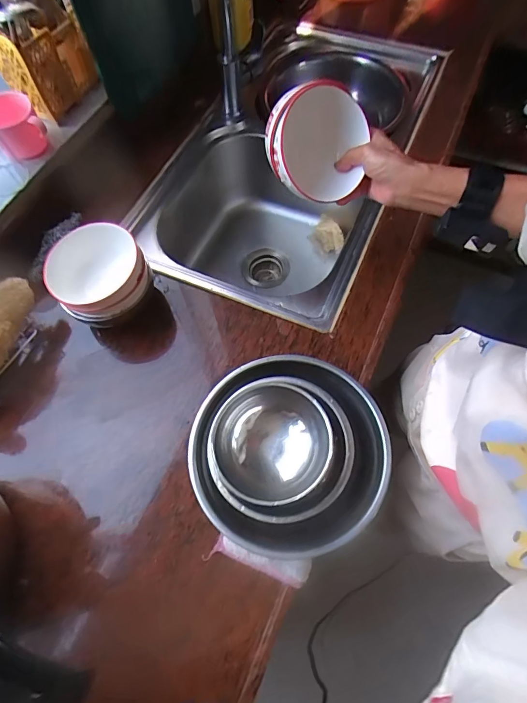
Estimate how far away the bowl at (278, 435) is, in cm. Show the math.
Opposite edges: (270, 378), (270, 506)
True span ≈ 13.3 cm
Apparent span = 506 − 378 = 128 px
Focal length ≈ 380 px
Depth = focal length × true span / apparent span = 380 × 13.3 / 128 = 39.5 cm
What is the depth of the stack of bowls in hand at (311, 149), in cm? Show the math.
Opposite edges: (317, 80), (317, 202)
True span ≈ 15.3 cm
Apparent span = 202 − 80 = 122 px
Depth = focal length × true span / apparent span = 380 × 15.3 / 122 = 47.7 cm
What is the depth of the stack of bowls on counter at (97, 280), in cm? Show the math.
Opposite edges: (50, 295), (135, 240)
True span ≈ 15.0 cm
Apparent span = √((135 − 50)² + (295 − 240)²) = 101 px
Depth = focal length × true span / apparent span = 380 × 15.0 / 101 = 56.4 cm
